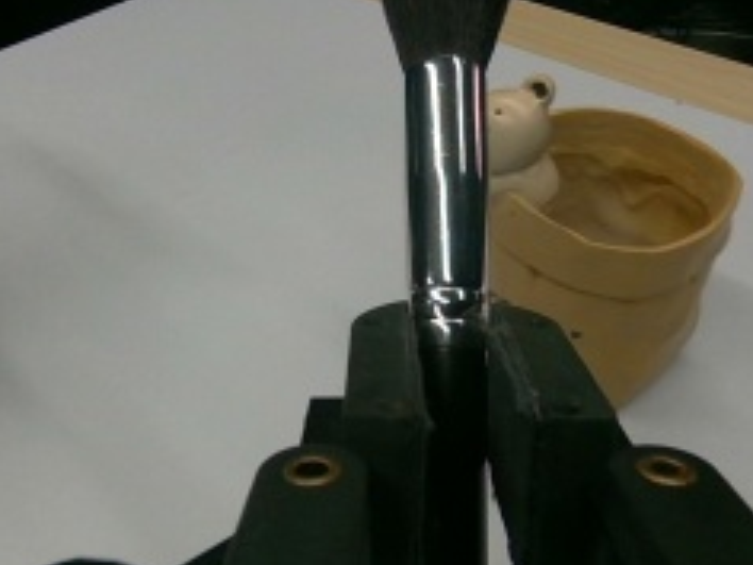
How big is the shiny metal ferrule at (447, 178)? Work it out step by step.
True size ≈ 3.7 cm
Endpoints: (444, 55), (451, 343)
Size in the image = √((451 − 444)² + (343 − 55)²) = 288 px
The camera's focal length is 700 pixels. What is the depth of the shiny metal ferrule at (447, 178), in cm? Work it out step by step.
Distance from the camera = focal length × true size / size in the image = 700 × 3.7 / 288 = 9.0 cm
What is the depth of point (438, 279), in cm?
8.7
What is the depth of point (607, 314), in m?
0.21
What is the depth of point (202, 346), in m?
0.28
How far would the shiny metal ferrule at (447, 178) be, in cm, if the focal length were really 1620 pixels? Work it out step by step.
Distance from the camera = focal length × true size / size in the image = 1620 × 3.7 / 288 = 20.8 cm
